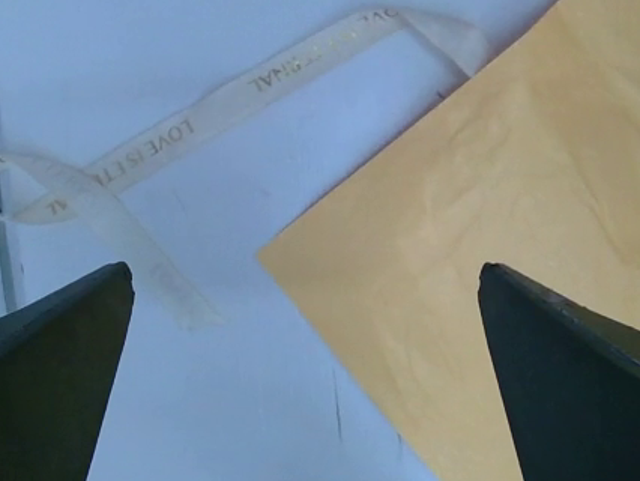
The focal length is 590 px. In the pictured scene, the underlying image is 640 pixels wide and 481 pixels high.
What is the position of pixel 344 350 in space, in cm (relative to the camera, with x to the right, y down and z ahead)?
(1.6, 7.2, 39.0)

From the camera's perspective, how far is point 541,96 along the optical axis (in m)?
0.361

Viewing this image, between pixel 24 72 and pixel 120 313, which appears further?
pixel 24 72

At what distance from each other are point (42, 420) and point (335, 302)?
29.0 cm

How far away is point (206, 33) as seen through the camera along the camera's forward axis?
0.368 meters

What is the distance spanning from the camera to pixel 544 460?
0.361 feet

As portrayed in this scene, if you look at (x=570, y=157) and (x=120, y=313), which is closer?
(x=120, y=313)

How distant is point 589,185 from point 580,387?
0.308m

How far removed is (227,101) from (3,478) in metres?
0.310

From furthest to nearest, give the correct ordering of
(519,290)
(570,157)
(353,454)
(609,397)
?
(353,454) → (570,157) → (519,290) → (609,397)

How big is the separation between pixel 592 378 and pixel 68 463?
0.094 meters

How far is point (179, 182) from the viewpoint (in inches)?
14.98

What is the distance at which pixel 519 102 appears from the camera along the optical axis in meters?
0.360

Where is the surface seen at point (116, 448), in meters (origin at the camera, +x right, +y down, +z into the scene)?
(-0.139, 0.141, 0.406)

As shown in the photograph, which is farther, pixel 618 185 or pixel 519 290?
pixel 618 185

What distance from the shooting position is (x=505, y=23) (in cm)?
36.3

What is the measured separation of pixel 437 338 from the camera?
0.385m

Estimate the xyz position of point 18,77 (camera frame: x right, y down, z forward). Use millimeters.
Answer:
(-197, -106, 374)

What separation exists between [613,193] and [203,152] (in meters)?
0.262

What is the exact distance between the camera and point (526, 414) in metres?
0.119

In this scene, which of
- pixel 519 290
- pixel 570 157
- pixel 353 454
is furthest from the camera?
pixel 353 454

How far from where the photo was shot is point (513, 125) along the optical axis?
0.362 metres

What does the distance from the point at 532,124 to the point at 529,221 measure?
61mm
